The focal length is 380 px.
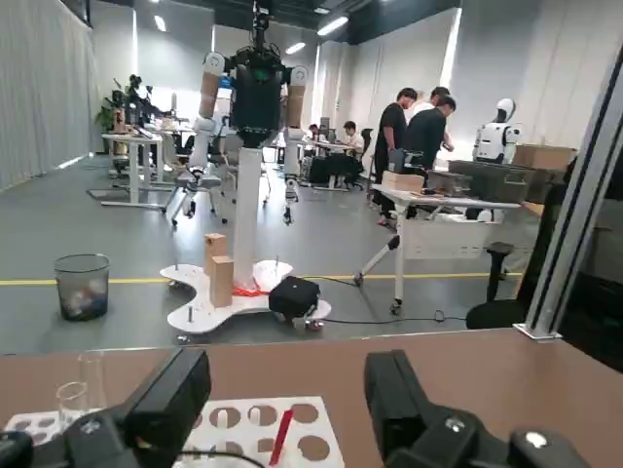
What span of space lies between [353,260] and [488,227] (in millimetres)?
1120

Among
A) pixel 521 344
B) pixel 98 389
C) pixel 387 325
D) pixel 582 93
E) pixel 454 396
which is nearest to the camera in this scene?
pixel 98 389

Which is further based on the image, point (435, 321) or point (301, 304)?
point (435, 321)

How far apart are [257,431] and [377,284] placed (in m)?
2.611

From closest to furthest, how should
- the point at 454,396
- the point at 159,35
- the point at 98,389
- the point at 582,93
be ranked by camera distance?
the point at 98,389 < the point at 454,396 < the point at 582,93 < the point at 159,35

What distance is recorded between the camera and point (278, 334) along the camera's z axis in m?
1.984

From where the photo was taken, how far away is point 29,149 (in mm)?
4741

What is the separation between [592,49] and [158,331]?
503.8 centimetres

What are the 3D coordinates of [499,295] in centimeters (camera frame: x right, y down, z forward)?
(141.7, 44.3, 286.6)

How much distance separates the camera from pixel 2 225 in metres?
3.048

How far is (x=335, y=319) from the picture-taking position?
87.40 inches

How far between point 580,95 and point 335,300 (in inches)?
150.96

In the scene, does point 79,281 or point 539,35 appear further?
point 539,35

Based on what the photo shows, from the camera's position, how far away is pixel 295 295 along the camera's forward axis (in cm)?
192.2

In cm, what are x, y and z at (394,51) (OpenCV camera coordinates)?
(149.3, -347.9, 698.2)

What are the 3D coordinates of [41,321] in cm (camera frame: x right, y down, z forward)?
(-134.2, 40.9, 183.2)

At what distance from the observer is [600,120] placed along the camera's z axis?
23.06 inches

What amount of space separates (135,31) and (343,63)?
143.55 inches

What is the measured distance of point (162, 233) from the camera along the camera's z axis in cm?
334.3

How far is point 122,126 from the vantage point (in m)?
4.376

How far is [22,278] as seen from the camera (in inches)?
87.69

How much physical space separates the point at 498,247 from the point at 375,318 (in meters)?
0.936

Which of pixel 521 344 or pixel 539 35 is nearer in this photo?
pixel 521 344
